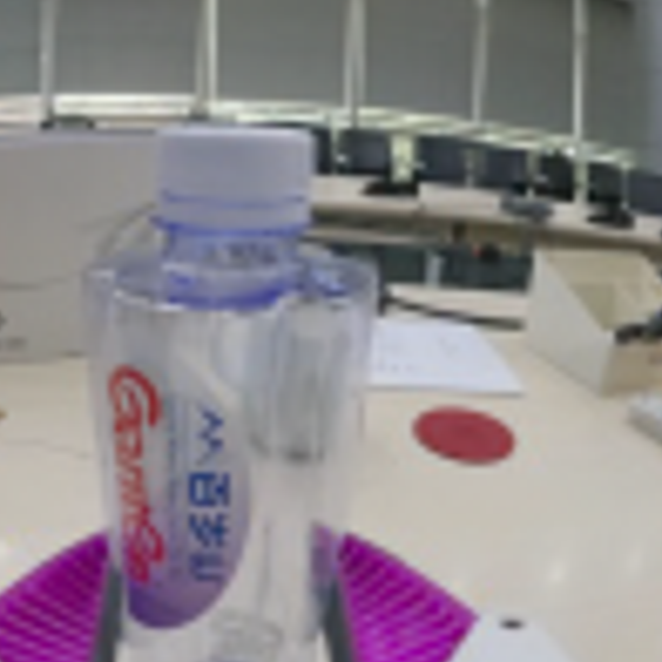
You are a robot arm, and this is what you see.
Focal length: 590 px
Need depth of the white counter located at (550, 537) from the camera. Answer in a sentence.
I'd say 365 mm.
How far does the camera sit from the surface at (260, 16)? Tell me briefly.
Around 4783 mm.
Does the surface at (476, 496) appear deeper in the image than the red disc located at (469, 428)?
No.
